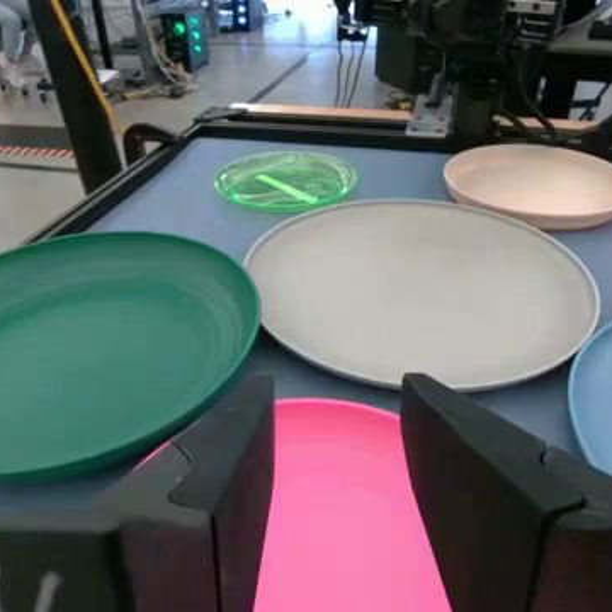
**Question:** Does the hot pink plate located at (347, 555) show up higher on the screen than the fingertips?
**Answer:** No.

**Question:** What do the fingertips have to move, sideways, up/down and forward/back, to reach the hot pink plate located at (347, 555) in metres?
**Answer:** Right by 0.017 meters, down by 0.132 meters, forward by 0.099 meters.

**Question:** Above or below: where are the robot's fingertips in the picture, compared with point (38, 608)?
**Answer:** Above.

